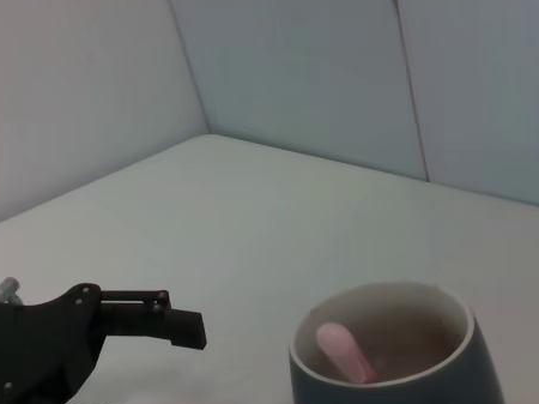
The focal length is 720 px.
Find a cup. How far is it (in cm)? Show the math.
Pixel: (401, 391)
Edges: (291, 375), (496, 375)
Size in the image = 496 - 291 = 205 px
Physical size ≈ 8.5 cm
Distance from the camera = focal length * physical size / size in the image = 720 * 8.5 / 205 = 29.9 cm
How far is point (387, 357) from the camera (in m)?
0.344
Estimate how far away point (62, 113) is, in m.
0.842
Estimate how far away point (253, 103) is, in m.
0.825
